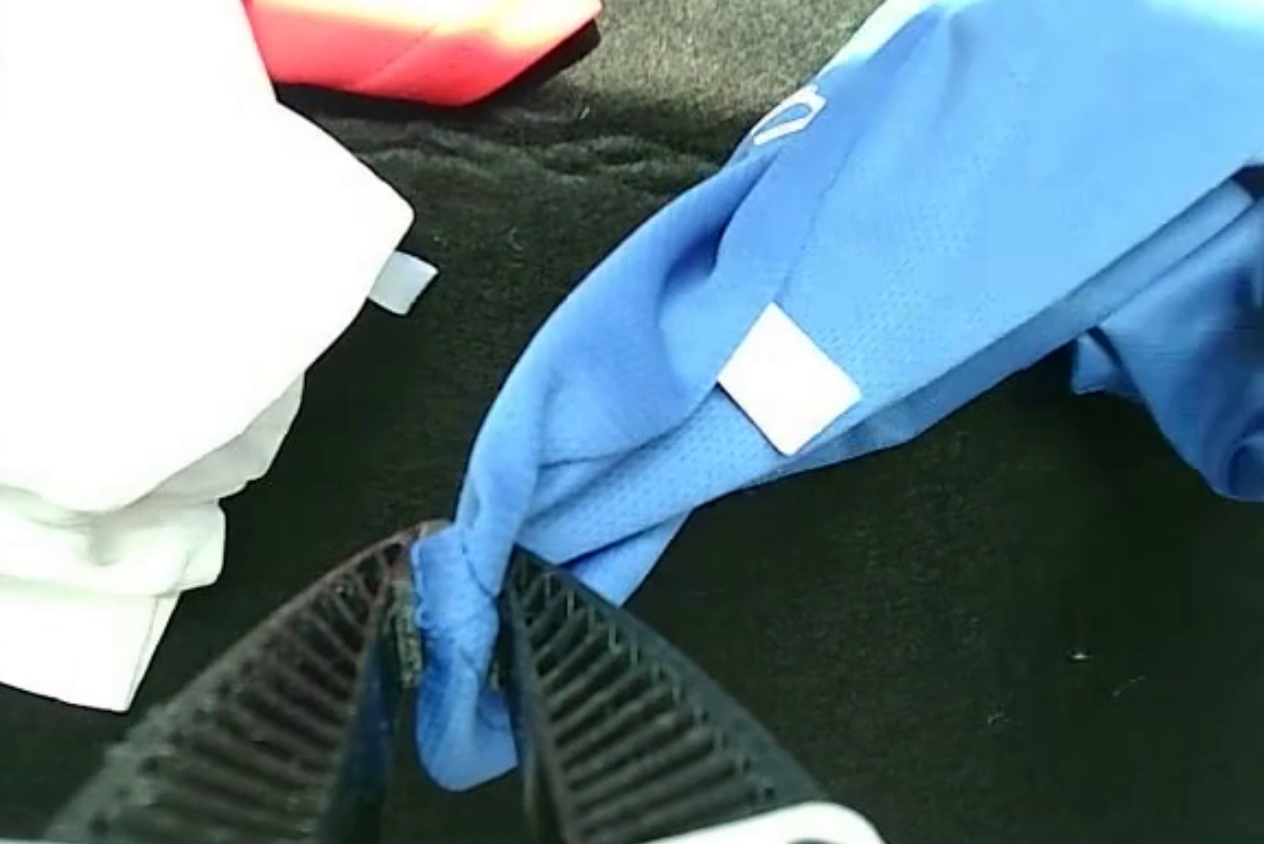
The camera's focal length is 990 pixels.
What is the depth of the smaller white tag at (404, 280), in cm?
23.5
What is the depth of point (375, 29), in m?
0.187
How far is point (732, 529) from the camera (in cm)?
25.1
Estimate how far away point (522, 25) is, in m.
0.192
